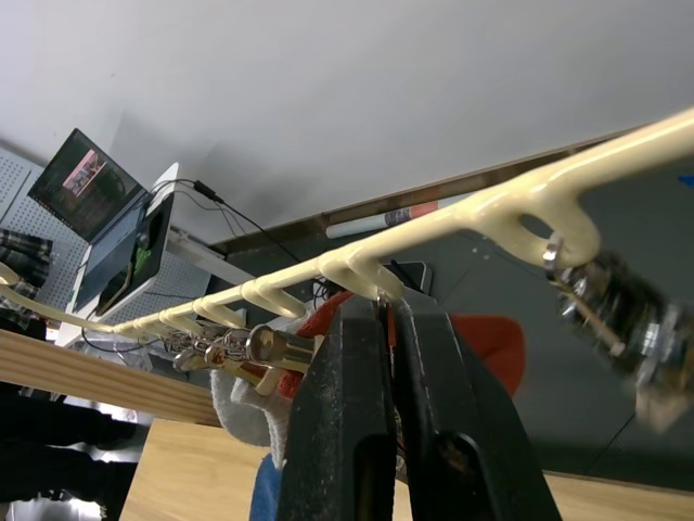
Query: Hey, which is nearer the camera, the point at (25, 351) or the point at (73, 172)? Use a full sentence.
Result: In the depth comparison of the point at (25, 351) and the point at (73, 172), the closer one is the point at (25, 351).
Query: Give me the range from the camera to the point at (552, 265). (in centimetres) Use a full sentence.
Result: The camera is separated from the point at (552, 265) by 7.8 cm.
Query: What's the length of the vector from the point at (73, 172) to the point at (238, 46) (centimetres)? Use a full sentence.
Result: As the crow flies, the point at (73, 172) to the point at (238, 46) is 64.7 cm.
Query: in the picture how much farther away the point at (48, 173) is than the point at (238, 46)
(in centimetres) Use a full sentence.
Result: Behind the point at (238, 46), at a greater camera distance, sits the point at (48, 173), by 31.0 cm.
